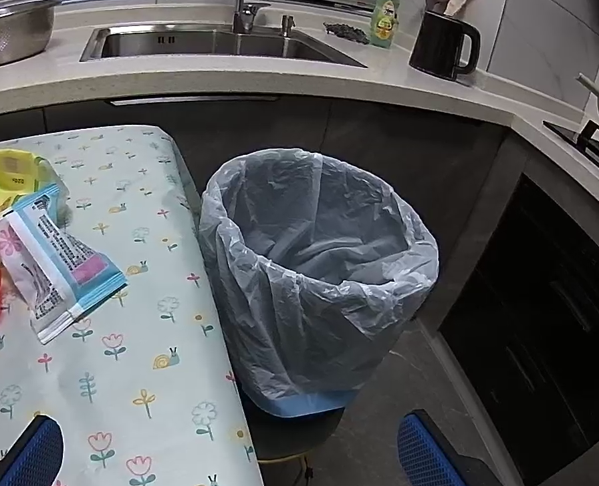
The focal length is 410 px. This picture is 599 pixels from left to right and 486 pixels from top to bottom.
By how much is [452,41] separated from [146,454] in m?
1.061

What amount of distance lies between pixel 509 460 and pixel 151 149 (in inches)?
45.91

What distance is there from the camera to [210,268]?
1.274 ft

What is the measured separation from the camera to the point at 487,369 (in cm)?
107.2

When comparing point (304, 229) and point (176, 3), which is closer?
point (304, 229)

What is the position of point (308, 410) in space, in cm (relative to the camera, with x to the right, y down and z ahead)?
(1.4, 18.8, 44.2)

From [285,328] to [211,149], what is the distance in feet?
1.478

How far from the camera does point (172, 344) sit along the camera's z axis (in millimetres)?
274

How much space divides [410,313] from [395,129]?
0.549 meters

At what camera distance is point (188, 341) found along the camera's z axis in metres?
0.278

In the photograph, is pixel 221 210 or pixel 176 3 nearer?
pixel 221 210

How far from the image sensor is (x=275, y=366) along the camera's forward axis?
39.9 centimetres

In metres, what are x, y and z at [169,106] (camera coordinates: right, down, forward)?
(-0.205, -0.231, 0.636)

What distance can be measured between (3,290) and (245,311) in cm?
21.7

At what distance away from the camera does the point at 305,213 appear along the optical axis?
0.570 metres

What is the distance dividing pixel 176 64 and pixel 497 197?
2.724ft

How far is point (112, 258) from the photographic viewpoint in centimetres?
33.0

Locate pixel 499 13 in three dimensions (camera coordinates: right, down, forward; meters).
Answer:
(0.539, -0.611, 0.871)

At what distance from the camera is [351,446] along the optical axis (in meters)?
0.990

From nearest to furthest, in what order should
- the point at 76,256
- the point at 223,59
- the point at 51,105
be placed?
the point at 76,256
the point at 51,105
the point at 223,59

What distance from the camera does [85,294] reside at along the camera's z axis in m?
0.278

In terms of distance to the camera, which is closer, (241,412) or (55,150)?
(241,412)

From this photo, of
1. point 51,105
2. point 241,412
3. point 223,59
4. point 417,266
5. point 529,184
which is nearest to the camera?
point 241,412
